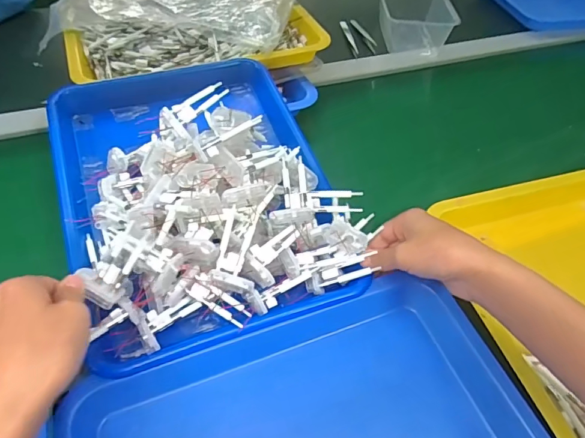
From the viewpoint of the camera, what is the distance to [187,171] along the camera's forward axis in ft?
1.205

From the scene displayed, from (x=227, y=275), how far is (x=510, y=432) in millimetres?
249

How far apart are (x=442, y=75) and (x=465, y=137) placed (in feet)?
0.634

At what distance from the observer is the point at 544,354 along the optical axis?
11.72 inches

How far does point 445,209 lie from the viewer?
45.0 centimetres

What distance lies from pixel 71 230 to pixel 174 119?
13.4 centimetres

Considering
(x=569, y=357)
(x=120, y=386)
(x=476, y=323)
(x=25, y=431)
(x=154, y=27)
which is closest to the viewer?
(x=25, y=431)

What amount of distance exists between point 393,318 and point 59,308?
0.280 metres

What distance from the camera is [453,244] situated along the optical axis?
318 millimetres

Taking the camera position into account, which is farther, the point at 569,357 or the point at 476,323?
the point at 476,323

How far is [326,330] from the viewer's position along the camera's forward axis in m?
0.404

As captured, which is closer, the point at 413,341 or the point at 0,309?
the point at 0,309

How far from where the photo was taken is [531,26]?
803mm

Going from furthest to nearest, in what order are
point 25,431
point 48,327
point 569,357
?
point 569,357, point 48,327, point 25,431

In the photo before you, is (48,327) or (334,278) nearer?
(48,327)

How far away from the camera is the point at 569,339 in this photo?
284 mm

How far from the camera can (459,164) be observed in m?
1.225

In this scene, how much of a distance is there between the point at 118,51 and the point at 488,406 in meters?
0.560

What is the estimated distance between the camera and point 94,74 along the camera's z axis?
0.544 meters

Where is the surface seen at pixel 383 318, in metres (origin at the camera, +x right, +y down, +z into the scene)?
(0.085, 0.093, 0.409)

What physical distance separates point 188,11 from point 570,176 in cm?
51.8

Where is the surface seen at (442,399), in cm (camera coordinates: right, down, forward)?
(12.7, 15.3, 37.0)

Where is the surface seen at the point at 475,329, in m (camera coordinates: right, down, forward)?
(0.156, 0.094, 0.371)
